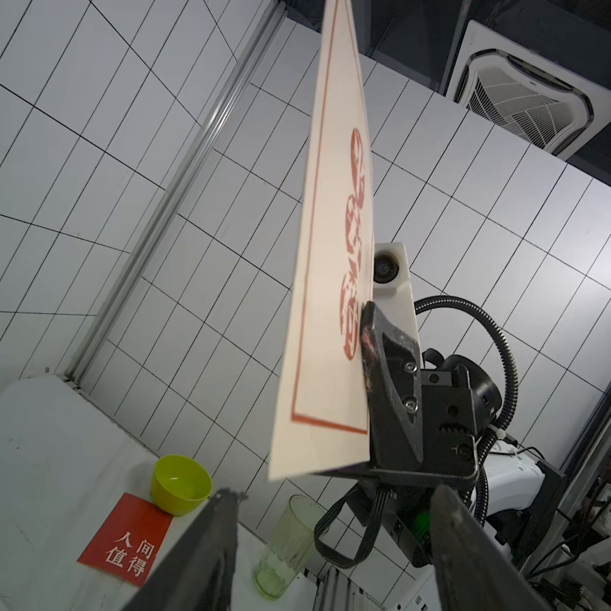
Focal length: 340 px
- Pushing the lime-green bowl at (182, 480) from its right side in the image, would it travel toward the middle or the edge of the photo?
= the edge
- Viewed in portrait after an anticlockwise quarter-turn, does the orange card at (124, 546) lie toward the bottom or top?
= bottom
